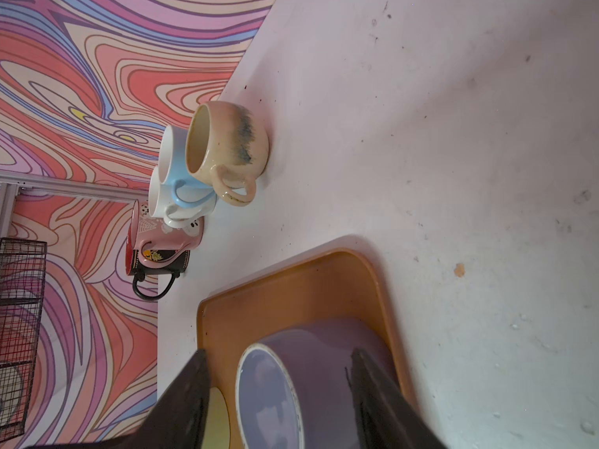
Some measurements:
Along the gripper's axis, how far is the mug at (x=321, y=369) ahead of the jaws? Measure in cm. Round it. 4
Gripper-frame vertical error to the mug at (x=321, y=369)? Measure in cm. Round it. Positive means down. 6
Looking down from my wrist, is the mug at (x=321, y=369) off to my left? No
